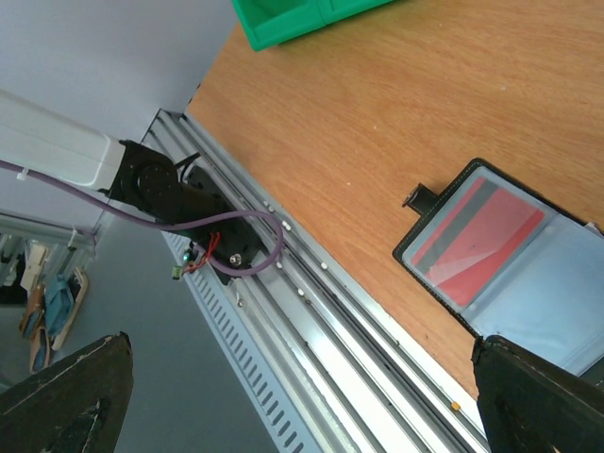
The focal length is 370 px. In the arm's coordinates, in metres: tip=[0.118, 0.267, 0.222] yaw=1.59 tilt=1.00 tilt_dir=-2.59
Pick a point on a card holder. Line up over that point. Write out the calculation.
Card holder: pixel (512, 264)
Spot straight below the gripper: (497, 360)
Offset right in the picture ≈ 0.022 m
Offset up in the picture ≈ 0.061 m
Picture right, in the arm's axes = (cos(yaw), sin(yaw)) = (cos(1.59), sin(1.59)) = (-0.019, 1.000)
Picture up, in the arm's axes = (-sin(yaw), cos(yaw)) = (-1.000, -0.019)
Move = offset right × picture right + offset up × picture up = 0.022 × (-0.019, 1.000) + 0.061 × (-1.000, -0.019) = (-0.061, 0.021) m
Goal = tip + move = (0.118, 0.267) + (-0.061, 0.021) = (0.057, 0.288) m
Length of the move = √((-0.061)² + 0.021²) = 0.065 m
Lined up to begin with (within 0.02 m)? 0.065 ≥ 0.02, so no
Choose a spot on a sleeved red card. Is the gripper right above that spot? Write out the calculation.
Sleeved red card: pixel (489, 224)
Spot straight below the gripper: (497, 360)
Offset right in the picture ≈ 0.013 m (measured parallel to the ground, though from here the point appears left of the landing spot)
Offset up in the picture ≈ 0.093 m
Picture right, in the arm's axes = (cos(yaw), sin(yaw)) = (cos(1.59), sin(1.59)) = (-0.019, 1.000)
Picture up, in the arm's axes = (-sin(yaw), cos(yaw)) = (-1.000, -0.019)
Move = offset right × picture right + offset up × picture up = 0.013 × (-0.019, 1.000) + 0.093 × (-1.000, -0.019) = (-0.093, 0.011) m
Goal = tip + move = (0.118, 0.267) + (-0.093, 0.011) = (0.025, 0.278) m
Length of the move = √((-0.093)² + 0.011²) = 0.094 m
Lined up (within 0.02 m)? 0.094 ≥ 0.02, so no
